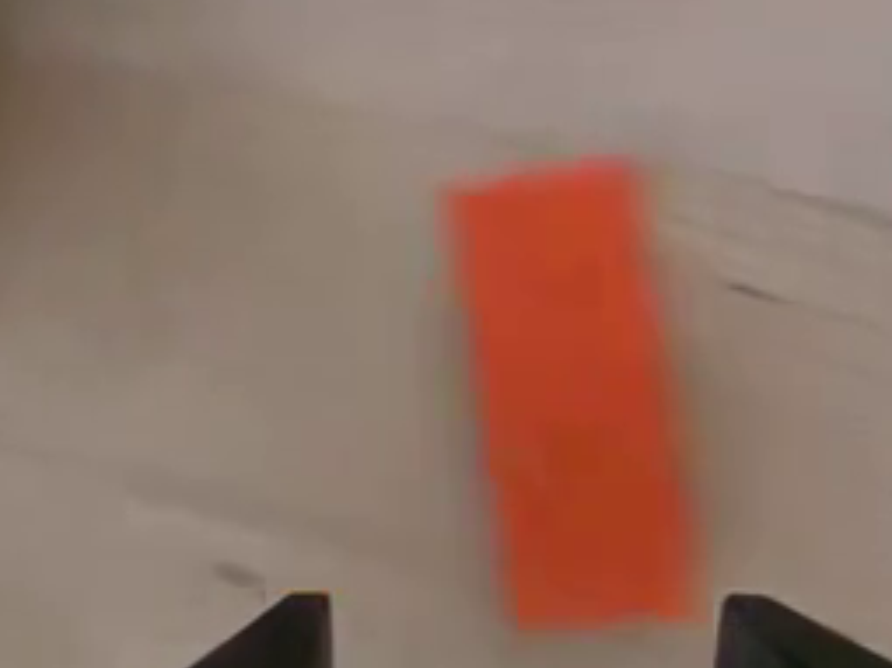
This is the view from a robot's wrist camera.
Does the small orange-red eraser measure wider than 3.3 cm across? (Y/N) N
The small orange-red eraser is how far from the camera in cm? 12.7 cm
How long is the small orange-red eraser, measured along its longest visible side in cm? 5.1 cm
